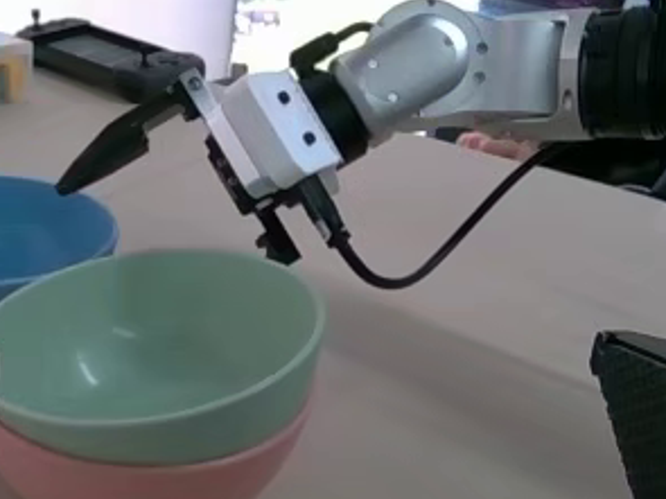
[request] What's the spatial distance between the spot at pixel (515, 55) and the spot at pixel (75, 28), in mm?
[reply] 618 mm
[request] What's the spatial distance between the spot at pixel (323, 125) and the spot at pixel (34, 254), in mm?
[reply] 173 mm
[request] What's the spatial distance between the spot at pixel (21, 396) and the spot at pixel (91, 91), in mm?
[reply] 559 mm
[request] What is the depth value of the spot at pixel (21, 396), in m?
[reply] 0.331 m
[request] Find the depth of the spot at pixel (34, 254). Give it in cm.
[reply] 46.1 cm
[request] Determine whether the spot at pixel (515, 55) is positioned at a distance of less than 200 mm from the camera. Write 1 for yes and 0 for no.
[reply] 0
